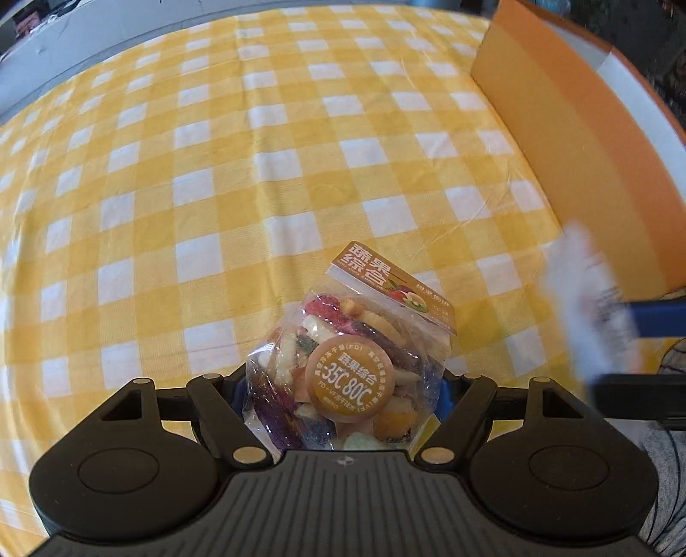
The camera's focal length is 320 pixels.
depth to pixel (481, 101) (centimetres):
26.4
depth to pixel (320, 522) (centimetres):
4.2
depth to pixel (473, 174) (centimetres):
22.8
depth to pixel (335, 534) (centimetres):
4.0
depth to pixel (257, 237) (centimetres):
19.0
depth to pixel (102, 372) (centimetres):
15.1
